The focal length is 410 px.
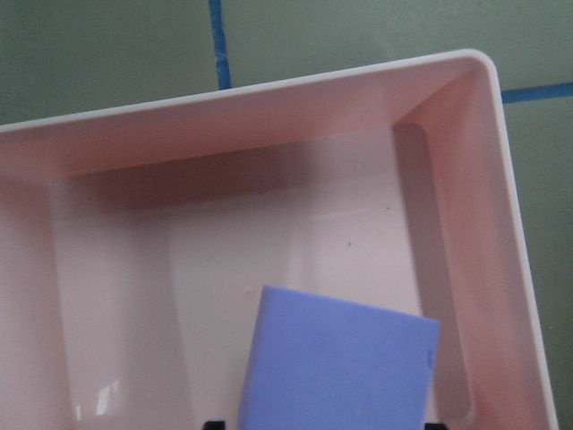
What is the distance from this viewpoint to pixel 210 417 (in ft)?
1.031

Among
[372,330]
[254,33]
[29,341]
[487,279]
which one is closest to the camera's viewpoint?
[372,330]

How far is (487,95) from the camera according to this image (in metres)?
0.219

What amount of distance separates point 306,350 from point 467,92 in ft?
0.557

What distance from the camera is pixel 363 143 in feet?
1.036

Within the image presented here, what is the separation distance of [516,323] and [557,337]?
114 mm

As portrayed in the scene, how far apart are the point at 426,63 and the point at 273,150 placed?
0.449ft

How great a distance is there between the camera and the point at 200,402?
315mm

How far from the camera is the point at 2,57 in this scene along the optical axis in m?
0.344

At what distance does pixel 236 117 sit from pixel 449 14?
7.62 inches

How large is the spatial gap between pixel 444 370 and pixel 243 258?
0.556 ft

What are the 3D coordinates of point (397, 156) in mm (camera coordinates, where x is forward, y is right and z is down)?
(313, 83, -43)

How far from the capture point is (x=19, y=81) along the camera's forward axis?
34.2 centimetres

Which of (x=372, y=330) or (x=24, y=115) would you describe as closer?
(x=372, y=330)

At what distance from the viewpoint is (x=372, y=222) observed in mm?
313

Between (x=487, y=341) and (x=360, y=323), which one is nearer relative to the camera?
(x=360, y=323)

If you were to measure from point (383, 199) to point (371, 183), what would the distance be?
0.015 metres

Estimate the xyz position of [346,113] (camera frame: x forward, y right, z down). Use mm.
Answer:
(275, 39, -67)

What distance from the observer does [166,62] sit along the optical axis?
33.4 centimetres

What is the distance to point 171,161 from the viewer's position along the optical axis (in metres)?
0.327

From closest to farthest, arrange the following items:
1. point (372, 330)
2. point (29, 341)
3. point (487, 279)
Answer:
1. point (372, 330)
2. point (487, 279)
3. point (29, 341)

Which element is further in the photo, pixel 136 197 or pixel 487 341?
pixel 136 197

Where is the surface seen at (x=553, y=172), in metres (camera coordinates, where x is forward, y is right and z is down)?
(0.308, 0.198, -0.031)
